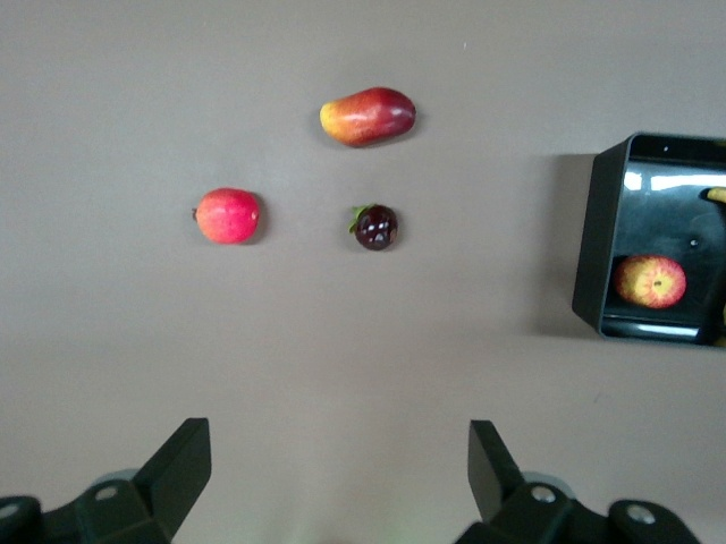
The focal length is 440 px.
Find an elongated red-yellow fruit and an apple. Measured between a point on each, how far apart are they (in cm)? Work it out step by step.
Elongated red-yellow fruit: at (377, 113), depth ≈ 54.0 cm
Apple: at (649, 280), depth ≈ 54.2 cm
Offset in the image plane ≈ 39.6 cm
Depth offset = 54.2 - 54.0 = 0.2 cm
Total distance = √(offset in the image plane² + depth offset²) = √(39.6² + 0.2²) = 39.6 cm
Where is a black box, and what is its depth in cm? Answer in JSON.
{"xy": [649, 206], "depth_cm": 59.3}
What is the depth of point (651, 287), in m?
0.542
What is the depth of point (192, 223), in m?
0.629
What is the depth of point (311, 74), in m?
0.592
